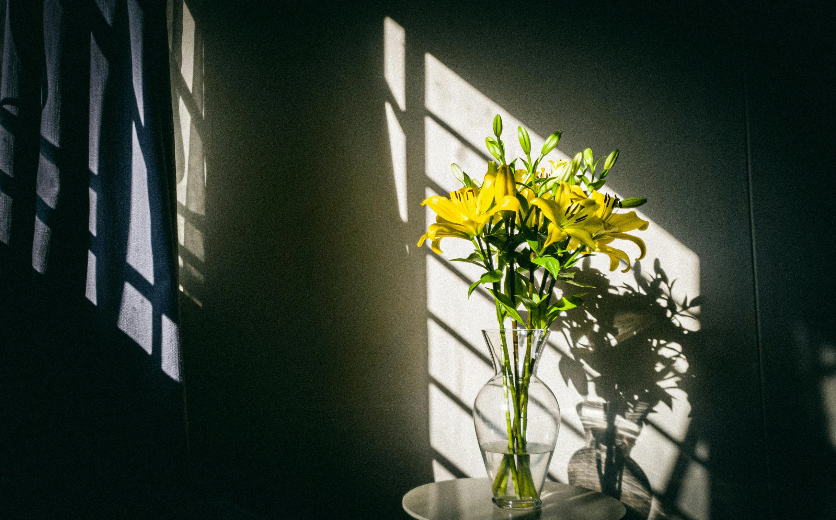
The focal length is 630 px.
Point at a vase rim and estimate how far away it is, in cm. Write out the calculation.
Pixel: (514, 329)
Edges: (481, 330), (551, 329)
Size in pixels = √((551 - 481)² + (330 - 329)²) = 70 px
Actual size ≈ 10.2 cm
Distance from the camera = focal length · actual size / size in pixels = 630 · 10.2 / 70 = 91.8 cm
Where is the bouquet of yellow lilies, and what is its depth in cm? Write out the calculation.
Pixel: (531, 245)
Edges: (495, 490), (552, 135)
Size in pixels = √((552 - 495)² + (490 - 135)²) = 360 px
Actual size ≈ 52.3 cm
Distance from the camera = focal length · actual size / size in pixels = 630 · 52.3 / 360 = 91.5 cm
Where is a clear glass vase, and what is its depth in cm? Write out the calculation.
Pixel: (517, 418)
Edges: (515, 329), (518, 508)
Size in pixels = √((518 - 515)² + (508 - 329)²) = 179 px
Actual size ≈ 25.8 cm
Distance from the camera = focal length · actual size / size in pixels = 630 · 25.8 / 179 = 90.8 cm
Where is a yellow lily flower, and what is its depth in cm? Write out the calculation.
Pixel: (464, 213)
Edges: (418, 240), (515, 197)
Size in pixels = √((515 - 418)² + (240 - 197)²) = 106 px
Actual size ≈ 15.6 cm
Distance from the camera = focal length · actual size / size in pixels = 630 · 15.6 / 106 = 92.7 cm
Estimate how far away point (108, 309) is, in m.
0.961
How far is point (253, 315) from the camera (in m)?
1.207
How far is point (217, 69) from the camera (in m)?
1.257
